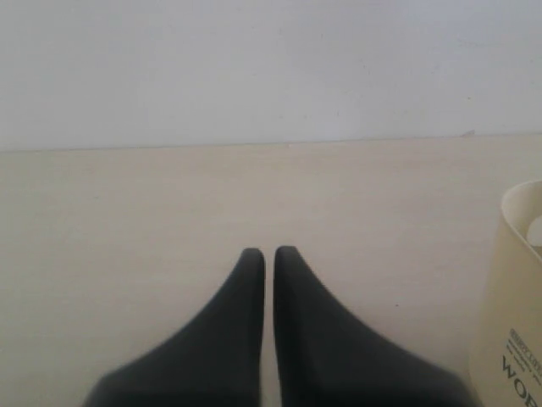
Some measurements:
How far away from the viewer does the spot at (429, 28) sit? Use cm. The spot at (429, 28) sits about 61.0 centimetres away.
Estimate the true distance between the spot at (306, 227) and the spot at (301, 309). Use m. ~0.399 metres
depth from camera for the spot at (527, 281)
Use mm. I'd estimate 224 millimetres.
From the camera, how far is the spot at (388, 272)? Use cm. It's about 41.0 centimetres away.
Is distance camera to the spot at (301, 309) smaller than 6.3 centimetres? No.
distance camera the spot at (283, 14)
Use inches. I'd say 23.2 inches.
